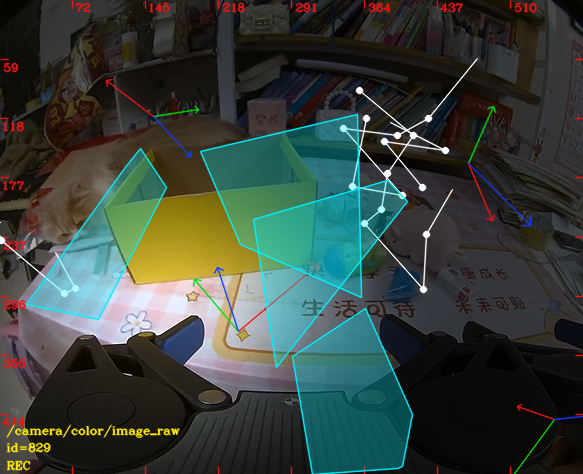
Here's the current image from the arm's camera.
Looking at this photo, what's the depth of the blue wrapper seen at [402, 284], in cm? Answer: approximately 30.7 centimetres
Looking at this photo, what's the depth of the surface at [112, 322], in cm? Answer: approximately 26.5 centimetres
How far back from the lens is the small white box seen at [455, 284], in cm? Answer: approximately 31.2 centimetres
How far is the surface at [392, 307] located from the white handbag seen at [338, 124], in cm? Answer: approximately 53.1 centimetres
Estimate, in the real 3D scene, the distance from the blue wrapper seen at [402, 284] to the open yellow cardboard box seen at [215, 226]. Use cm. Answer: approximately 22.7 centimetres
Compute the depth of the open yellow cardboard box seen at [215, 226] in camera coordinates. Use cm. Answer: approximately 28.9 centimetres
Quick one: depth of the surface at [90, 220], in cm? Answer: approximately 37.7 centimetres
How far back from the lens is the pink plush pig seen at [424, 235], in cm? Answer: approximately 32.7 centimetres
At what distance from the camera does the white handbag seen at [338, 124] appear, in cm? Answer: approximately 65.4 centimetres
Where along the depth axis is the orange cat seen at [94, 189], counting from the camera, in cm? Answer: approximately 37.8 centimetres
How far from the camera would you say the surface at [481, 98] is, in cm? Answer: approximately 60.3 centimetres
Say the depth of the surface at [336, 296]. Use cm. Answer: approximately 31.5 centimetres
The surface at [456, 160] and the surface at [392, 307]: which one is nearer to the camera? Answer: the surface at [392, 307]
